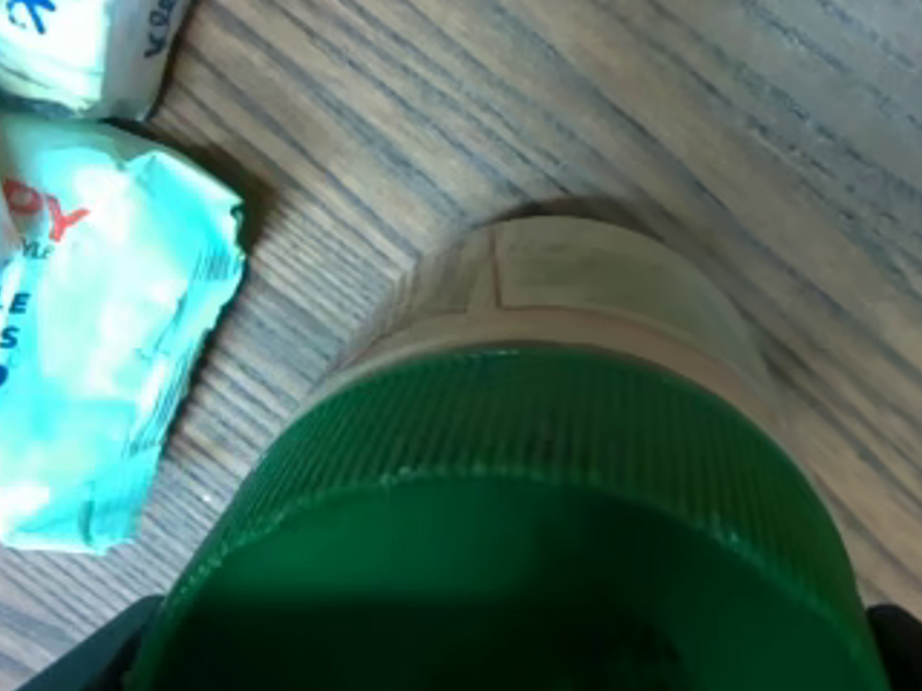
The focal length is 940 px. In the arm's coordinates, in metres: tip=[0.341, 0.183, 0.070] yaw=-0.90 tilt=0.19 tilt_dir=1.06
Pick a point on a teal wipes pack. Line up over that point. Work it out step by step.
Teal wipes pack: pixel (10, 384)
Going straight down, the gripper lands at: (546, 652)
Gap right in the image ≈ -0.089 m
Gap up in the image ≈ 0.008 m
Image right, in the arm's axes = (cos(yaw), sin(yaw)) = (cos(-0.90), sin(-0.90)) = (0.622, -0.783)
Image up, in the arm's axes = (-sin(yaw), cos(yaw)) = (0.783, 0.622)
Move = gap right · image right + gap up · image up = -0.089 · (0.622, -0.783) + 0.008 · (0.783, 0.622) = (-0.049, 0.075) m
New position = tip + move = (0.341, 0.183) + (-0.049, 0.075) = (0.292, 0.258) m
Distance to move = √((-0.049)² + 0.075²) = 0.090 m
Lined up before moving (within 0.02 m)? 0.090 ≥ 0.02, so no
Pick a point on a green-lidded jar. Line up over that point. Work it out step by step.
Green-lidded jar: pixel (508, 629)
Going straight down, the gripper lands at: (546, 652)
Gap right in the image ≈ -0.002 m
Gap up in the image ≈ 0.014 m
Image right, in the arm's axes = (cos(yaw), sin(yaw)) = (cos(-0.90), sin(-0.90)) = (0.622, -0.783)
Image up, in the arm's axes = (-sin(yaw), cos(yaw)) = (0.783, 0.622)
Move = gap right · image right + gap up · image up = -0.002 · (0.622, -0.783) + 0.014 · (0.783, 0.622) = (0.010, 0.010) m
New position = tip + move = (0.341, 0.183) + (0.010, 0.010) = (0.351, 0.193) m
Distance to move = √(0.010² + 0.010²) = 0.014 m
Lined up before moving (within 0.02 m)? 0.014 < 0.02, so yes
